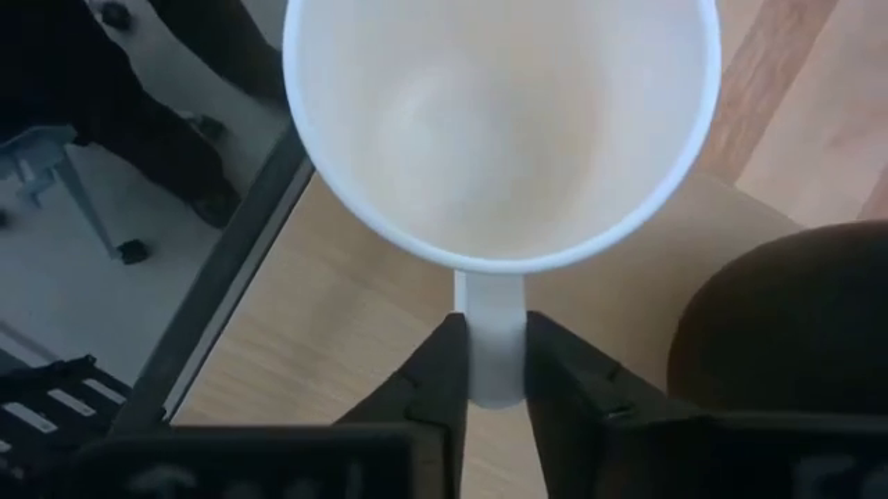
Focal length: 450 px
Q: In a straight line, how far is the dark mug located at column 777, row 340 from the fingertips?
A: around 2.9 in
